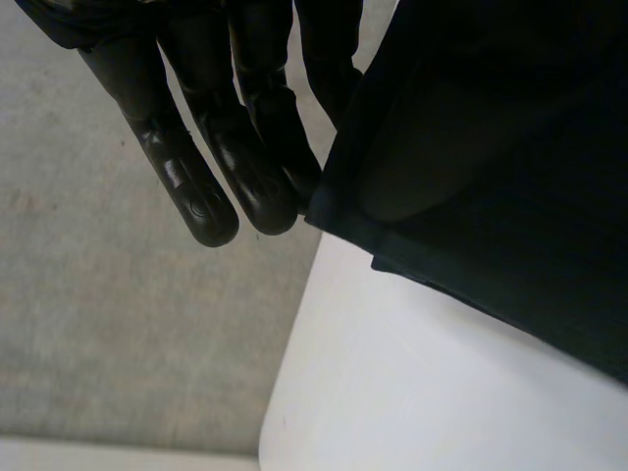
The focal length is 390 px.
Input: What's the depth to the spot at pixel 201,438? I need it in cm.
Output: 62cm
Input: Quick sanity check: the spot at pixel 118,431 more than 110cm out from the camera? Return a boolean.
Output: false
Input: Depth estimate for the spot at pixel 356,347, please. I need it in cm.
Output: 43cm
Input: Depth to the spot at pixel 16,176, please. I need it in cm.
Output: 49cm
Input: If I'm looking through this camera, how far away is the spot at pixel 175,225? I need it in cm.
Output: 56cm
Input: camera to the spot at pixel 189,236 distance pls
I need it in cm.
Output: 57cm
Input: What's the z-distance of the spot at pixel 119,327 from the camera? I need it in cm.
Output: 56cm
